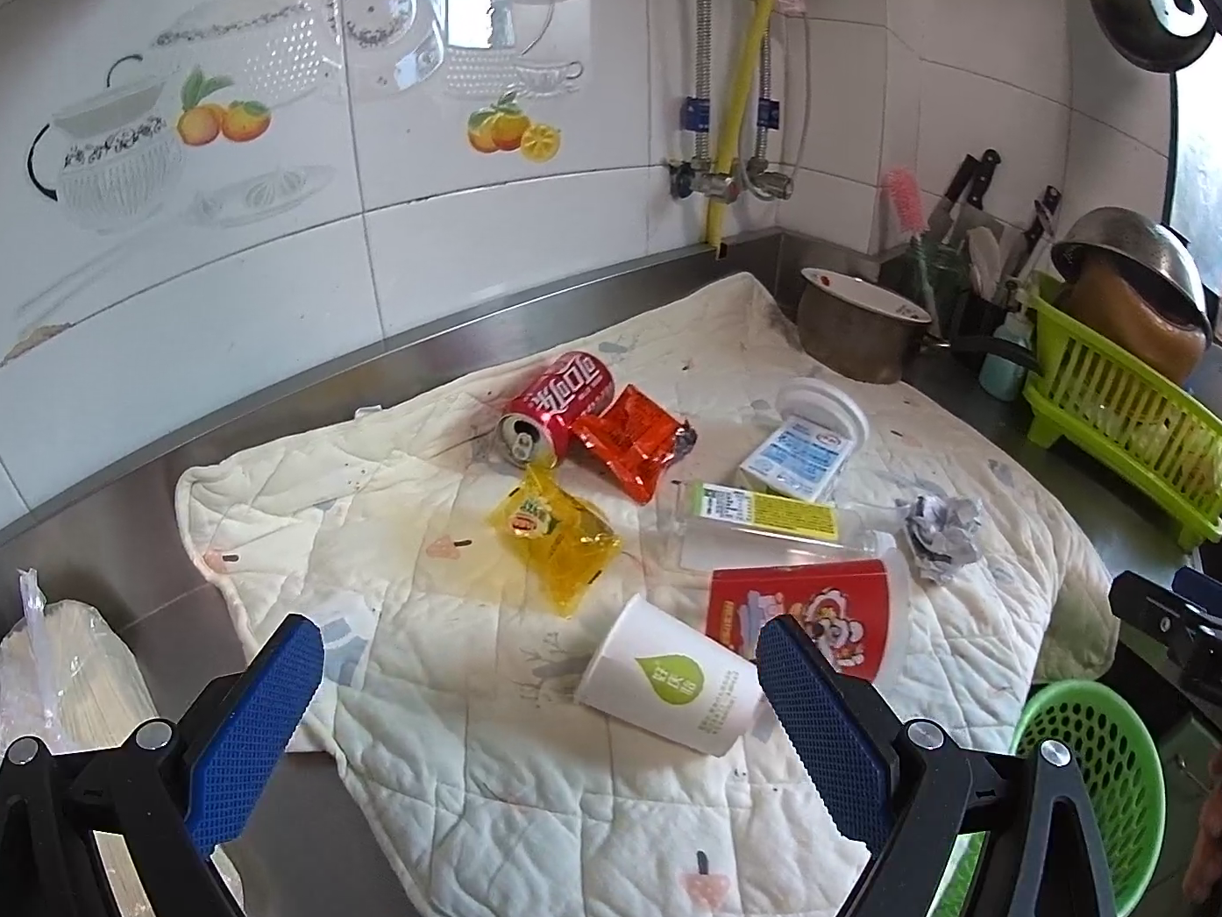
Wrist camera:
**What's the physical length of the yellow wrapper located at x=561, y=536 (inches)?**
3.1

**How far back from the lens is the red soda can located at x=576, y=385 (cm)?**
45.3

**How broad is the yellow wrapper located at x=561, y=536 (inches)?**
2.2

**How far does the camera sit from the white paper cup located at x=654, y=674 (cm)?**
24.0

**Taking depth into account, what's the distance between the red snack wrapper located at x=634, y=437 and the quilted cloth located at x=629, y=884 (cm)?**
32.0

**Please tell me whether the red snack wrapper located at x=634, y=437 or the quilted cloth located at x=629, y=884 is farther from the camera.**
red snack wrapper

